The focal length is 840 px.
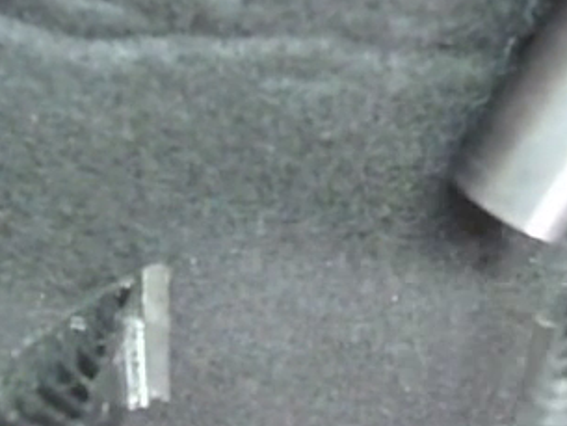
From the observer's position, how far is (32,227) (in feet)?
0.424

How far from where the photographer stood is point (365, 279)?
137 mm

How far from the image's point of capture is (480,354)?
14.3 cm

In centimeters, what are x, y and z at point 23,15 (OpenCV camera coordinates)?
(-3.7, -2.8, 11.8)

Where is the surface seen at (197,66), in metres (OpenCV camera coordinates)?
(-0.012, -0.021, 0.122)

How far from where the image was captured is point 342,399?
145mm

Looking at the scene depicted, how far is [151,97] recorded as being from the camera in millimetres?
123

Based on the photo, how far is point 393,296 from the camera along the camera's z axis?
0.455ft

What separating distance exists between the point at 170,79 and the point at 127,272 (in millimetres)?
32

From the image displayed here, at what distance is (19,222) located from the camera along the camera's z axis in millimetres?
129

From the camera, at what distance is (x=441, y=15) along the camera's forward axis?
12.3cm

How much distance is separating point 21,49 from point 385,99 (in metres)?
0.054

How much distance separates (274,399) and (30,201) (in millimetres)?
52

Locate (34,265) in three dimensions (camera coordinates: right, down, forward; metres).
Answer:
(-0.039, 0.008, 0.132)

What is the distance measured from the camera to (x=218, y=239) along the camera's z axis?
0.436 feet

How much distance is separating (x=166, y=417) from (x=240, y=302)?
0.025 metres
